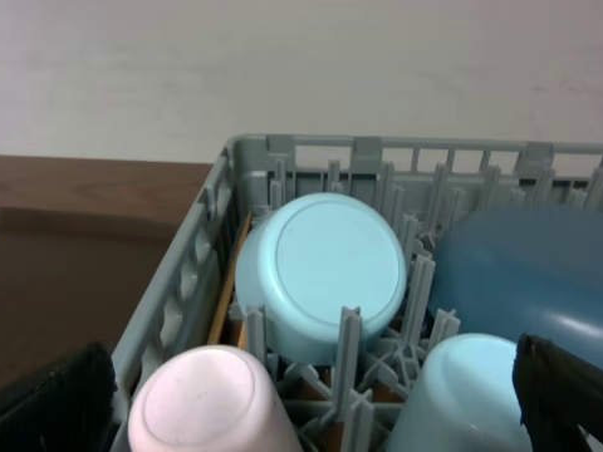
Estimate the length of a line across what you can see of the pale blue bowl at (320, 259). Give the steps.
Real span ≈ 9.9 cm
Opposite edges: (275, 212), (370, 343)
Apparent span = √((370 − 275)² + (343 − 212)²) = 162 px
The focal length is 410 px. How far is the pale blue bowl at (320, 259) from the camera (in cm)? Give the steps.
Distance = focal length × real span / apparent span = 410 × 9.9 / 162 = 25.1 cm
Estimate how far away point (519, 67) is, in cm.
53.0
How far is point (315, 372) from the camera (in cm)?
27.2
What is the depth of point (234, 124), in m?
0.596
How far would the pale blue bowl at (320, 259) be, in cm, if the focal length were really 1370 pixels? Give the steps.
Distance = focal length × real span / apparent span = 1370 × 9.9 / 162 = 83.7 cm
